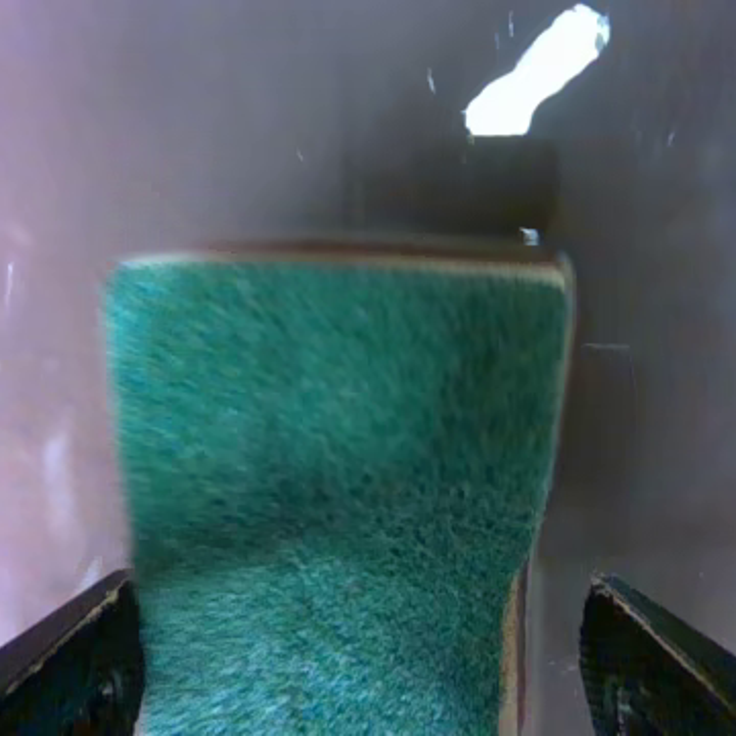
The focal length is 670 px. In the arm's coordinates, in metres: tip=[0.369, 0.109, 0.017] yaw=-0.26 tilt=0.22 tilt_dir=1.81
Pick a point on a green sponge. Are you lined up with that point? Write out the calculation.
Green sponge: pixel (338, 385)
Spot straight below the gripper: (360, 608)
Gap right in the picture ~ -0.002 m
Gap up in the picture ~ 0.036 m
Picture right, in the arm's axes = (cos(yaw), sin(yaw)) = (cos(-0.26), sin(-0.26)) = (0.966, -0.257)
Picture up, in the arm's axes = (-sin(yaw), cos(yaw)) = (0.257, 0.966)
Move = gap right * picture right + gap up * picture up = -0.002 * (0.966, -0.257) + 0.036 * (0.257, 0.966) = (0.007, 0.035) m
Goal = tip + move = (0.369, 0.109) + (0.007, 0.035) = (0.376, 0.144) m
Length of the move = sqrt(0.007**2 + 0.035**2) = 0.036 m
Lined up (within 0.02 m)? 0.036 >= 0.02, so no
